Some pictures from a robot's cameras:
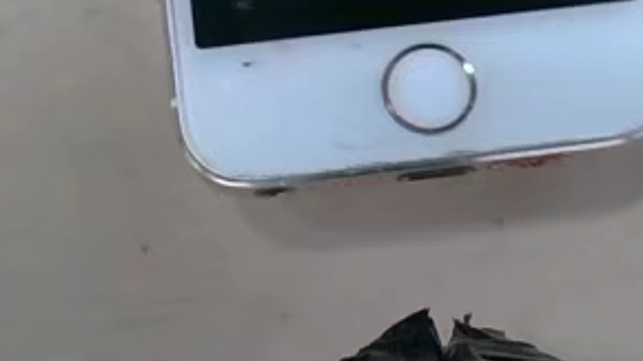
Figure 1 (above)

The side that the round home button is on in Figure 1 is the right.
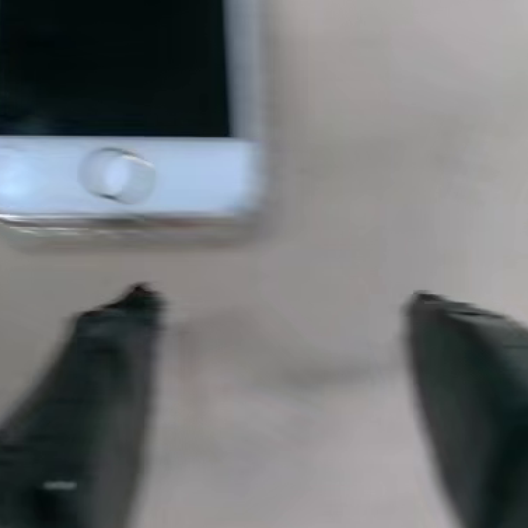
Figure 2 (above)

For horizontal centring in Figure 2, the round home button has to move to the right.
